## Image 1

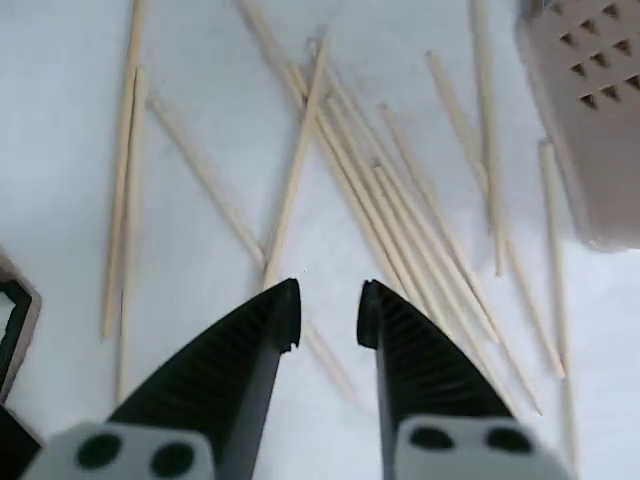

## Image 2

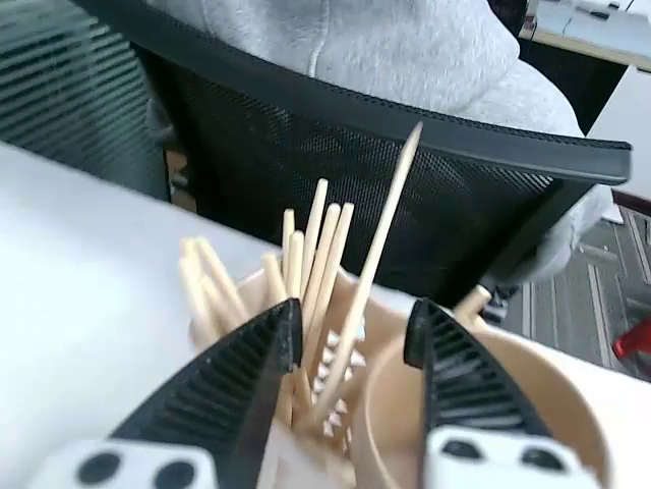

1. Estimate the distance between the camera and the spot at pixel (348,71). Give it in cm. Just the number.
36.6
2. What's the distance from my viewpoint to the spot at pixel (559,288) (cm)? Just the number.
150.8
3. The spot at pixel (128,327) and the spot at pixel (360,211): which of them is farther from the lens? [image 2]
spot at pixel (360,211)
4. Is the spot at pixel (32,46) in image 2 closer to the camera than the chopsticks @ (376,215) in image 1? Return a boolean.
false
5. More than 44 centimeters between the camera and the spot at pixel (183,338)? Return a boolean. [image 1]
false
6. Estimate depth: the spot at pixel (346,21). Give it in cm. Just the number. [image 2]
36.3
